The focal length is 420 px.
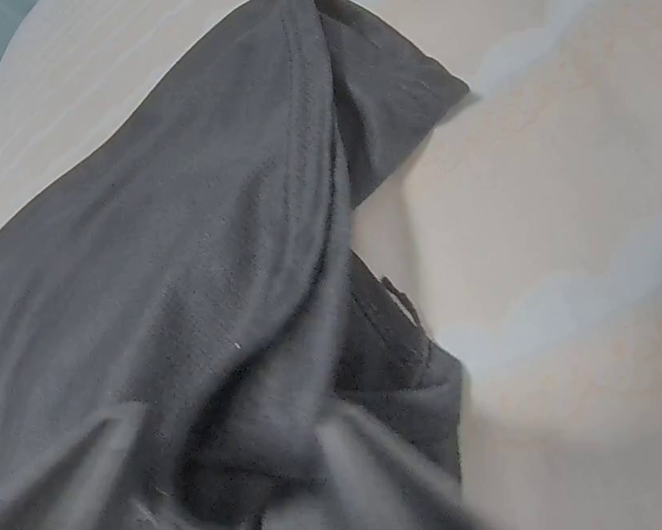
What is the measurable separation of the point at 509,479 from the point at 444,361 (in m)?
0.033

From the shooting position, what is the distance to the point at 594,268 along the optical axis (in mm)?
99

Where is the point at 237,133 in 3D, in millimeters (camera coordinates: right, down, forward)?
(-37, -53, 162)

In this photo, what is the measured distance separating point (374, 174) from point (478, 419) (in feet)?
0.248

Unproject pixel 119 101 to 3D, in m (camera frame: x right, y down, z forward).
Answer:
(-0.153, -0.120, 0.265)

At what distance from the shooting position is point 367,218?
13.7cm

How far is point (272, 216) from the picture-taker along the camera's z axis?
0.479ft

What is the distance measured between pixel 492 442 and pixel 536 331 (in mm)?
27

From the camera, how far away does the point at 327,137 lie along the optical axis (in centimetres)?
12.9

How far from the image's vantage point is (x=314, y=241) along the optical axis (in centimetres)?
13.5

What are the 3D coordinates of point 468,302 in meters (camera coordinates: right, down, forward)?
(0.036, 0.010, 0.112)

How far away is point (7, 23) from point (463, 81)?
2.089m

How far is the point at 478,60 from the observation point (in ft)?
0.432

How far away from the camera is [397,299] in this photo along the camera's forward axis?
129 millimetres

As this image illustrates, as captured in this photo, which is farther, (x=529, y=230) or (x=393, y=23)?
(x=393, y=23)

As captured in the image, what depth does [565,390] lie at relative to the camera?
94mm

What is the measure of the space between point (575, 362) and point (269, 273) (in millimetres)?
90

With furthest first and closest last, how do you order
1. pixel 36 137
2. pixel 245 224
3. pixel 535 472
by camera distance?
pixel 36 137 > pixel 245 224 > pixel 535 472

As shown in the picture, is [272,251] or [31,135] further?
[31,135]

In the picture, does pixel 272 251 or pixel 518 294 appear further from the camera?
pixel 272 251

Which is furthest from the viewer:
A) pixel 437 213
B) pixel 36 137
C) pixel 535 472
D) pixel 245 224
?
pixel 36 137

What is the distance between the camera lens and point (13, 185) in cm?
33.9

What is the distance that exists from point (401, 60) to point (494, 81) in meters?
0.034
